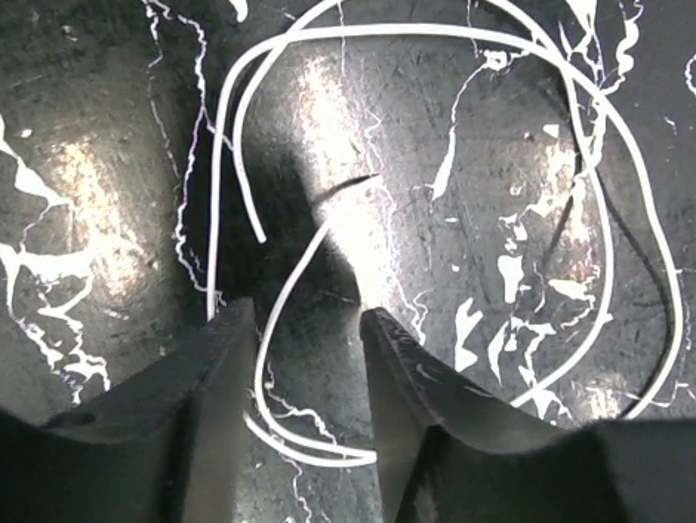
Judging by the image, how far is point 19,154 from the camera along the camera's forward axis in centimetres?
13.3

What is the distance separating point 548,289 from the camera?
0.17 m

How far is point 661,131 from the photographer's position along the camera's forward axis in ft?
0.55

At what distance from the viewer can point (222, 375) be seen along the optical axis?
3.89 inches

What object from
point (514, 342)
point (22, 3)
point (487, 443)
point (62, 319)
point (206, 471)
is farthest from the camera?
point (514, 342)

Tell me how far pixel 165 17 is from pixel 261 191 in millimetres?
48

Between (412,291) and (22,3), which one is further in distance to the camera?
(412,291)

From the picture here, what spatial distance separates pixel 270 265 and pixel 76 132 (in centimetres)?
5.8

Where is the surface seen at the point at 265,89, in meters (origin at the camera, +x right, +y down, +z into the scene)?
(-0.020, -0.043, 0.141)

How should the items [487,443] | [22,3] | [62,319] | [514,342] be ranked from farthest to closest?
1. [514,342]
2. [62,319]
3. [22,3]
4. [487,443]

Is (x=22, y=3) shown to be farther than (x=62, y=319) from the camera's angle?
No

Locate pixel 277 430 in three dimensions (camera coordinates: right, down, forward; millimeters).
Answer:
(-21, 49, 168)

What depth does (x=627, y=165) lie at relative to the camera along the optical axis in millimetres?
168

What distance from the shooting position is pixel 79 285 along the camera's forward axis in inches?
5.71

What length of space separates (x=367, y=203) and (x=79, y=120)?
0.247 feet

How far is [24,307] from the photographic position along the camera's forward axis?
14.4 centimetres

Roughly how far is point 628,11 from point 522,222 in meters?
0.06

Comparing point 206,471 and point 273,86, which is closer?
point 206,471

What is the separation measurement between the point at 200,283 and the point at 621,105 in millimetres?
126

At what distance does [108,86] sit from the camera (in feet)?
0.44

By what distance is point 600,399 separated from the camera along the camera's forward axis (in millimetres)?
189

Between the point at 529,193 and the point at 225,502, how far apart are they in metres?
0.11

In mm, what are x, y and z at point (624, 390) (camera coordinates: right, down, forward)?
(89, 41, 191)
